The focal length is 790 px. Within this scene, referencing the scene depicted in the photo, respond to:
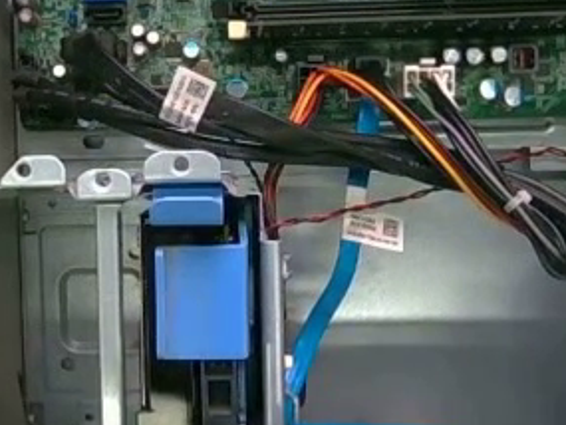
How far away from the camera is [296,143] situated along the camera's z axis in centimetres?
25.9

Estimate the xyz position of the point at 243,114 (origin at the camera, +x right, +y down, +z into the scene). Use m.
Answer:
(-0.013, -0.031, 0.252)

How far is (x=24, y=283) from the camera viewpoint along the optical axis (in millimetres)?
329

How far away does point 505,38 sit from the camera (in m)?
0.317

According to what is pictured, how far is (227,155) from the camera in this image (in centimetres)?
26.3

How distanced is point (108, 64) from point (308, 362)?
12.5cm

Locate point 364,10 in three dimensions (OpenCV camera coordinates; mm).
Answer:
(31, -78, 309)

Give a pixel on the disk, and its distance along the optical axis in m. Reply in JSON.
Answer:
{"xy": [201, 298], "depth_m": 0.180}

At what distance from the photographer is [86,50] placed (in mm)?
264

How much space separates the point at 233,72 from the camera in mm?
313

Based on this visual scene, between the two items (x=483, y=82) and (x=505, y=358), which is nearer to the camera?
(x=483, y=82)

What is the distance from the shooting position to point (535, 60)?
316 mm

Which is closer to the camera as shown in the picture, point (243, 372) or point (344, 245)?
point (243, 372)

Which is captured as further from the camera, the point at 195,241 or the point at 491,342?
the point at 491,342

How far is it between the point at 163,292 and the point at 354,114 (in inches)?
6.17

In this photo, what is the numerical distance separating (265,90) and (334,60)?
29 millimetres

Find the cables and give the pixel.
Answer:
[191,94]

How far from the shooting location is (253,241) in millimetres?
190

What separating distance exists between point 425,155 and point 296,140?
4.5cm
